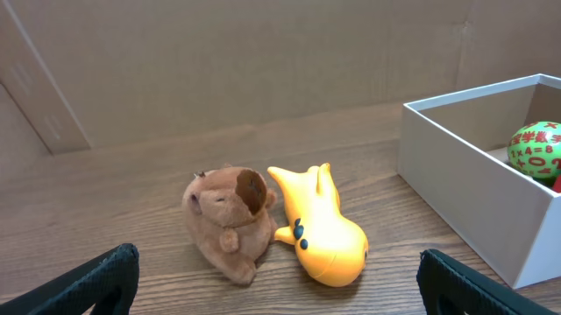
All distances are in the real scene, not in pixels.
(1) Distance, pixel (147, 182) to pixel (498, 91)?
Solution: 525 mm
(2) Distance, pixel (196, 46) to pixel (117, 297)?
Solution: 523 mm
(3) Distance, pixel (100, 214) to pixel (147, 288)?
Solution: 187 mm
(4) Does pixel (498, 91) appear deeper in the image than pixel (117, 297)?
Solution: Yep
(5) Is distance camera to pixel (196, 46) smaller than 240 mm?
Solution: Nope
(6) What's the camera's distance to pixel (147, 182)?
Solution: 474 mm
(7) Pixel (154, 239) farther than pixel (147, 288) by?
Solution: 62 mm
